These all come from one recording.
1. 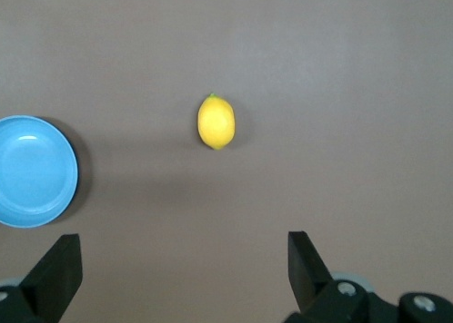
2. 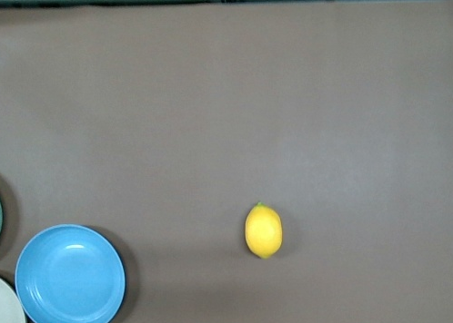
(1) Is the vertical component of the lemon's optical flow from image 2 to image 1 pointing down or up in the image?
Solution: up
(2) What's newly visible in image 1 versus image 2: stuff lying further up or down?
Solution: down
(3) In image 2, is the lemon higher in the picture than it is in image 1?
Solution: no
